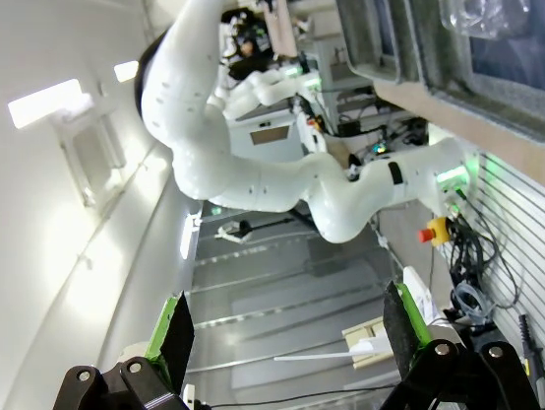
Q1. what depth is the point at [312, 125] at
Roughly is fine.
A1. Approximately 8 feet.

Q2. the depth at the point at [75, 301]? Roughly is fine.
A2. That's 7 feet.

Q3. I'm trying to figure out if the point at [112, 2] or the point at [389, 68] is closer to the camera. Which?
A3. the point at [389, 68]

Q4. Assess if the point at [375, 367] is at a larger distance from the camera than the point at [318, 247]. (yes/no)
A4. No.

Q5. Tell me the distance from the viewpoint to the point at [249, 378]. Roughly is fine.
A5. About 11 feet.

